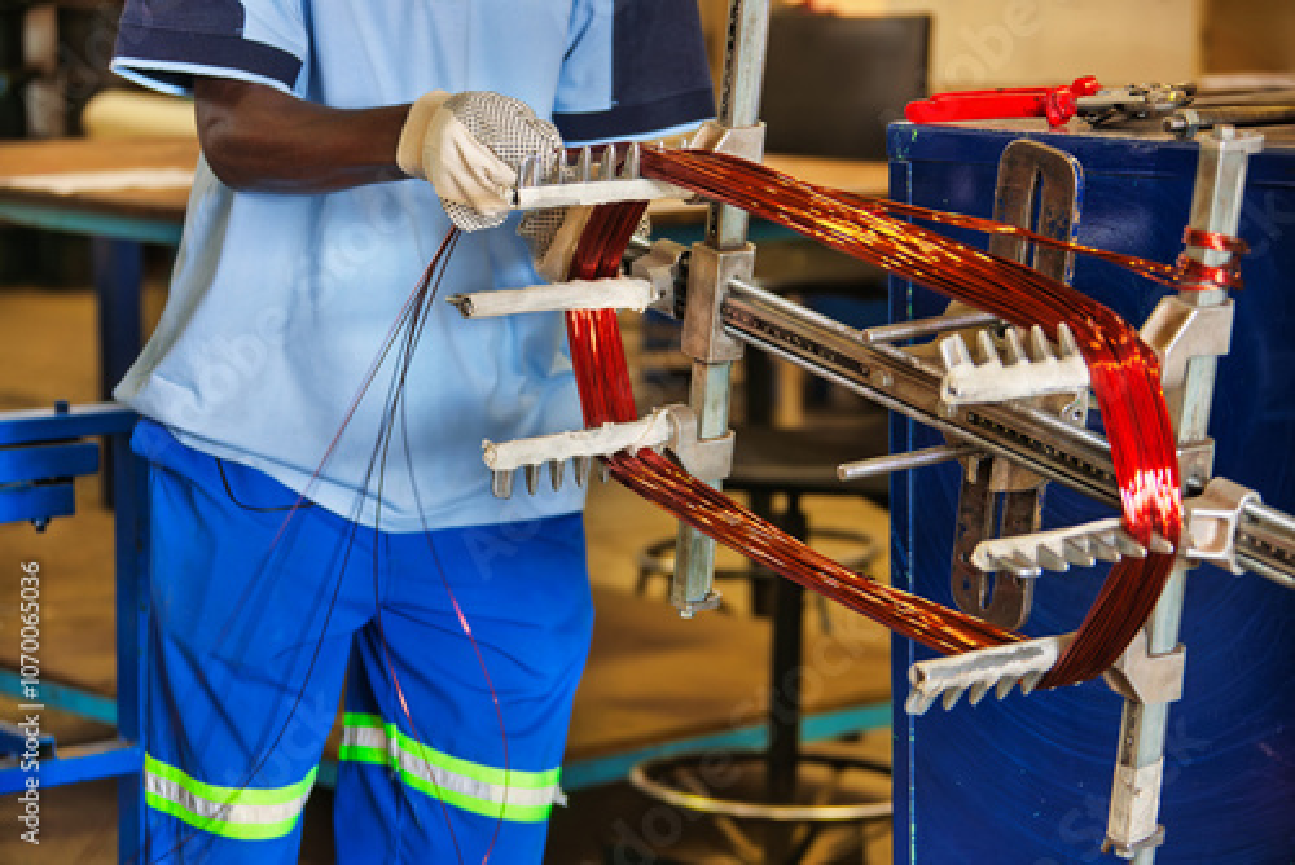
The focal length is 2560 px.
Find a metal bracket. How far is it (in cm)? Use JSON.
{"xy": [1050, 213], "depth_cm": 219.8}
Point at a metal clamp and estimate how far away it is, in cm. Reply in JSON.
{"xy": [607, 444], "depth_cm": 215.8}
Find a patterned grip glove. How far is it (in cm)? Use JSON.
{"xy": [472, 151], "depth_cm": 214.6}
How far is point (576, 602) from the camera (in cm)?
275.7
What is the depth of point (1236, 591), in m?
2.24
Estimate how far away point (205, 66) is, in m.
2.43
